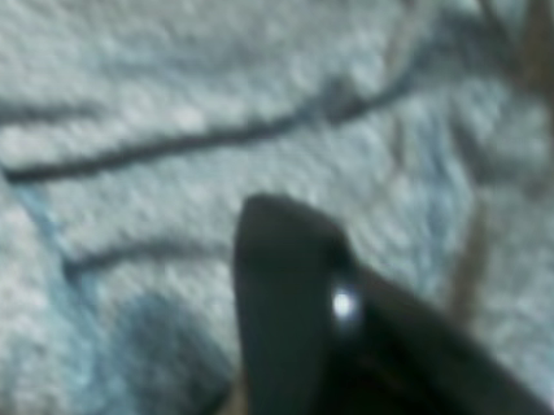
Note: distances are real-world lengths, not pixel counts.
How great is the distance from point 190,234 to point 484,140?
0.232ft

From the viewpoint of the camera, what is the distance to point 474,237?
0.586ft

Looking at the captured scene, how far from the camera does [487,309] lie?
6.80 inches

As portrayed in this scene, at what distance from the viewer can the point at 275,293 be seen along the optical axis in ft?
0.331

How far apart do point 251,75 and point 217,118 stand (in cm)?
1.4

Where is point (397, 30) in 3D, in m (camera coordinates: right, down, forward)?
(0.027, -0.043, 0.194)

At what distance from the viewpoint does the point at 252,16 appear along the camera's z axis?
0.197m

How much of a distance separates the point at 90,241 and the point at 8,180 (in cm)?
2.9

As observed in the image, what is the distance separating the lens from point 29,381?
0.518 ft

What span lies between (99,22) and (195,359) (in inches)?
3.81

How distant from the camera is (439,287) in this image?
6.90 inches

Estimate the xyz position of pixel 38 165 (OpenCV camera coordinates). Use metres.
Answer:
(-0.063, -0.012, 0.183)

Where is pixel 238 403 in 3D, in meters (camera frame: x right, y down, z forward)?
(-0.009, 0.046, 0.167)

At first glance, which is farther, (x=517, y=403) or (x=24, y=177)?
(x=24, y=177)

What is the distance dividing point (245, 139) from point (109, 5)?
2.21 inches

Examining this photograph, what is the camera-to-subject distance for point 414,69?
190mm

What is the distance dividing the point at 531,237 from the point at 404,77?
48 millimetres

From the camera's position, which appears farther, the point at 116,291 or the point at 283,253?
the point at 116,291

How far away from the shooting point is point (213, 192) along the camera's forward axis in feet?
0.594

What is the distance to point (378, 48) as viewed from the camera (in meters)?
0.192
